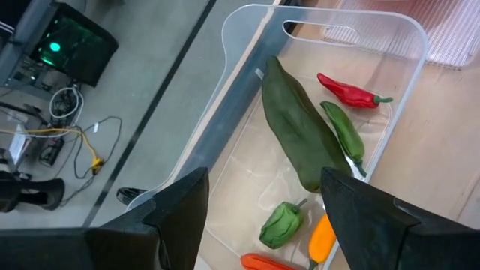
Query: Determine whether the gripper is lined up with the dark green vegetable to a tolerance of 0.042 metres.
Result: yes
Query: Determine whether the gripper is lined up with the red chilli to a tolerance of 0.04 metres.
Result: no
Query: Tell me whether the jaws would still fall short of the dark green vegetable once pushed 0.04 metres along their axis.
Result: yes
Query: How far is the red chilli from where the picture was taken? Reply in plain English.
Result: Approximately 0.197 metres.
